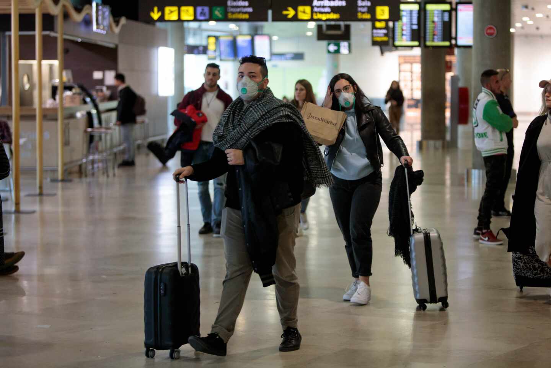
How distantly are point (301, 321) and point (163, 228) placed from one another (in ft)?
12.7

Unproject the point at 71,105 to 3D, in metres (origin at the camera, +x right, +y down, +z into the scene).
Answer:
(-3.69, -1.42, 14.55)

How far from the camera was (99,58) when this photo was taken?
20203 millimetres

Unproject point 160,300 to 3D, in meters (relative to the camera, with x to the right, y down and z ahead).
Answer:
(-0.60, 0.61, 4.18)

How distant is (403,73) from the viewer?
4294cm

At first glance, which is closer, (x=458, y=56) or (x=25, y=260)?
(x=25, y=260)

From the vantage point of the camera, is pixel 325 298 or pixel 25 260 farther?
pixel 25 260

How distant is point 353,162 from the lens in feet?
17.4

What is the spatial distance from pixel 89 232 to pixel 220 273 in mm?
2428

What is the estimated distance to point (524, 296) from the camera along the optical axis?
5.60 metres

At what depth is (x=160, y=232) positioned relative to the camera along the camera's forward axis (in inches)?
328

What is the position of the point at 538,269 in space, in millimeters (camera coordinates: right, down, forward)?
(1814, 586, 5539)

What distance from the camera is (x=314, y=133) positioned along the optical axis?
204 inches

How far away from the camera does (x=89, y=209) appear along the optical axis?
9938 mm

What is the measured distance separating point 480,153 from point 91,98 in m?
7.40

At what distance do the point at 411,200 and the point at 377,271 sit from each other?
4.27m

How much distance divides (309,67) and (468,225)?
36040mm

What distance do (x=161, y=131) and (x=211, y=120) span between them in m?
15.5

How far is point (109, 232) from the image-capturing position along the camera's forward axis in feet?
27.5

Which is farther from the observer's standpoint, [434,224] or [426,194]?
[426,194]

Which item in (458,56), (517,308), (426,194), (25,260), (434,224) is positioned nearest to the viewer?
(517,308)

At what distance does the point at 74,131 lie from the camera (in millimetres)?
14344

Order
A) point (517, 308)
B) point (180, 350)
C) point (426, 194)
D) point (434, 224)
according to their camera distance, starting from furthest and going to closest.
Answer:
point (426, 194), point (434, 224), point (517, 308), point (180, 350)
